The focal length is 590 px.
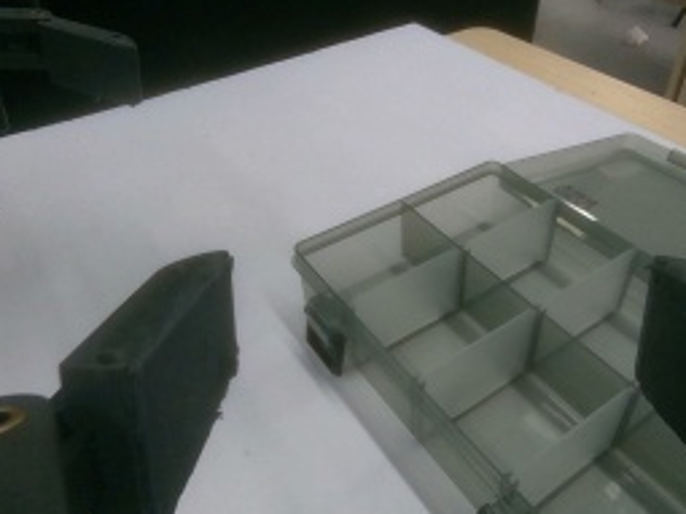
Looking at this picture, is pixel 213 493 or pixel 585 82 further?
pixel 585 82

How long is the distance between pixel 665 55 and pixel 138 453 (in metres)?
2.596

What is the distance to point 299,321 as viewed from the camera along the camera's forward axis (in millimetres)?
300

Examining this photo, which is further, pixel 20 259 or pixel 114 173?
pixel 114 173

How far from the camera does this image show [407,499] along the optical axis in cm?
22.5

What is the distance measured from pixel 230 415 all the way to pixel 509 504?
0.421 feet

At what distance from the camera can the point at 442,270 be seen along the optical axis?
0.886 ft

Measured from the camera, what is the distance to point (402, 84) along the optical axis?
502 millimetres

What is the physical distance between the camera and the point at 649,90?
1.964 metres

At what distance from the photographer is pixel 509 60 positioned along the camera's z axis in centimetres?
58.1

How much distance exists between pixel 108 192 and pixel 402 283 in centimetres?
23.4

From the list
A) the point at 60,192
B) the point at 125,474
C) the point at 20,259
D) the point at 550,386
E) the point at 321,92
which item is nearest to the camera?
the point at 125,474

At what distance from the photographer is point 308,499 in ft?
0.750

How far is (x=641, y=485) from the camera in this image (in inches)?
8.62

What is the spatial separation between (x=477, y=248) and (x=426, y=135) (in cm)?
18.0

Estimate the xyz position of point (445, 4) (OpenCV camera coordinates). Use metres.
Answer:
(0.200, -0.491, 1.112)

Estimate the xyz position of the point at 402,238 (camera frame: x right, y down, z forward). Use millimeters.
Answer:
(33, -10, 316)

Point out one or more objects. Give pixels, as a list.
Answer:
- dividers (488, 316)
